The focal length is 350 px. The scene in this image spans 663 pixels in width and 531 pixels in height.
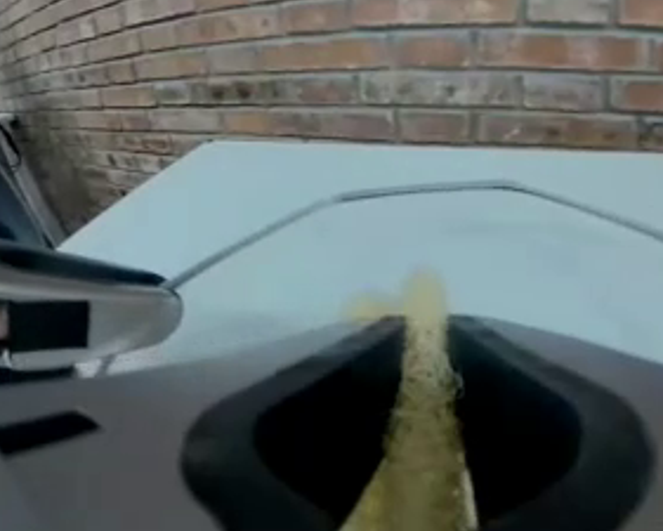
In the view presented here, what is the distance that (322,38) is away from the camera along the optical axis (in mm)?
460

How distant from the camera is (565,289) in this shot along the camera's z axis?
8.69 inches

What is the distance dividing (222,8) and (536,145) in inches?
21.84

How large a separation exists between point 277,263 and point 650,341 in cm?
27.9

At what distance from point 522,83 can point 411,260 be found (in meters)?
0.31

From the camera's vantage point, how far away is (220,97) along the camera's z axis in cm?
62.4

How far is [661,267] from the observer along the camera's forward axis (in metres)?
0.20

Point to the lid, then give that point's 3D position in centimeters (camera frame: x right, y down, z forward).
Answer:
(640,263), at (22.4, 1.5, 21.0)

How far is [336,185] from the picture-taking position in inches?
15.15

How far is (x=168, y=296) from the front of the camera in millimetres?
175

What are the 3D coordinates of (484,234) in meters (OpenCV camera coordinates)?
(0.124, -0.020, 0.279)

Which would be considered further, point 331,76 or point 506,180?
point 331,76

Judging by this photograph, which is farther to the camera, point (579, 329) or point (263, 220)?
point (263, 220)

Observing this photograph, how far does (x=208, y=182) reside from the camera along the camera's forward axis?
1.436 feet

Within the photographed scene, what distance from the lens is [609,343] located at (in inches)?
7.30

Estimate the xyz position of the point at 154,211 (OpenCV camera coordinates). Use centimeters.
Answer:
(-20.2, -5.1, 40.8)

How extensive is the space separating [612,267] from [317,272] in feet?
0.74

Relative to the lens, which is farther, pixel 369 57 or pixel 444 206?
pixel 369 57
